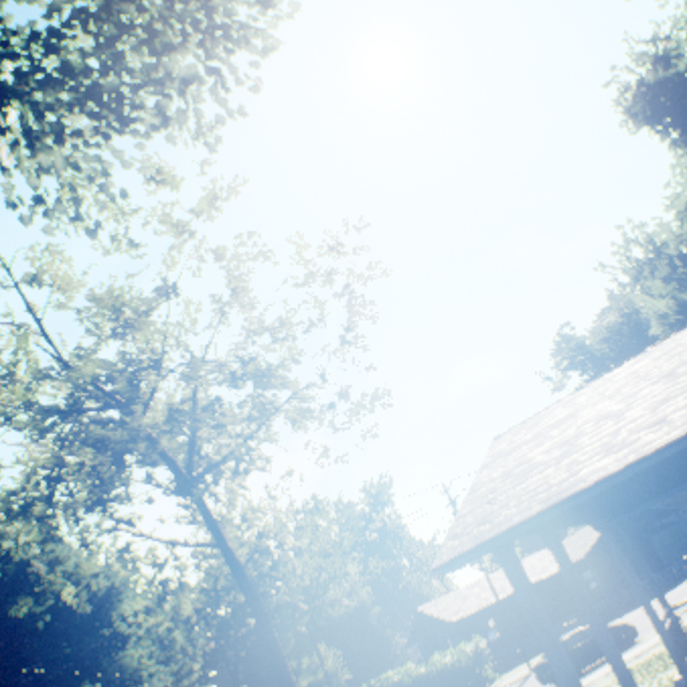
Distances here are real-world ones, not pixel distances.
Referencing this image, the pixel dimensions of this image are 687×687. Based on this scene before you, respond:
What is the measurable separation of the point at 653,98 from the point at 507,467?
22424 mm

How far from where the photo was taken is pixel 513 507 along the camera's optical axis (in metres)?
7.57

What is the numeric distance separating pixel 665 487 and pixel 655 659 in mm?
11549

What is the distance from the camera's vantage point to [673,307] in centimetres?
2782

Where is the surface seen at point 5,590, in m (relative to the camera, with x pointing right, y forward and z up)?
(-28.88, 59.49, -21.75)

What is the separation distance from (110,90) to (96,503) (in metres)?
14.1

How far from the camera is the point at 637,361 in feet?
37.2

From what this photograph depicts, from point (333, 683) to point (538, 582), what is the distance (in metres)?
27.6

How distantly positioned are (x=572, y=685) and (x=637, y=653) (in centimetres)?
2064

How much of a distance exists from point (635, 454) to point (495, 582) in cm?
5028

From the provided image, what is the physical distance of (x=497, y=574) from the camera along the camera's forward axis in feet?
178

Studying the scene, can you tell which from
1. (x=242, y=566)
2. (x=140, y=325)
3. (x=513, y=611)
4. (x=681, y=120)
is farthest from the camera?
(x=513, y=611)

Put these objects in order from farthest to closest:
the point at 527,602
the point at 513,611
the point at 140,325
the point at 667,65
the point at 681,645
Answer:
the point at 513,611, the point at 667,65, the point at 140,325, the point at 681,645, the point at 527,602

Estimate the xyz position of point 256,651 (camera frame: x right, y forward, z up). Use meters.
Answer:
(-8.15, 64.29, -30.62)

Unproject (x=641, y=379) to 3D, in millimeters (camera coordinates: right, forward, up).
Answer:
(4756, 9747, -597)

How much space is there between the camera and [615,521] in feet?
52.0

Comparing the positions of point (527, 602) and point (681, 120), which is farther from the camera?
point (681, 120)

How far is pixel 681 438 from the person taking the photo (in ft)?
20.7

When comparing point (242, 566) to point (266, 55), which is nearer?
point (242, 566)

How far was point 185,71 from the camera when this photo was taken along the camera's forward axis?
21.8 meters

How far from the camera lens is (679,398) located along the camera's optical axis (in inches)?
296

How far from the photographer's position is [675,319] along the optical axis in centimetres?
2732

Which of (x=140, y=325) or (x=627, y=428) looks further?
(x=140, y=325)
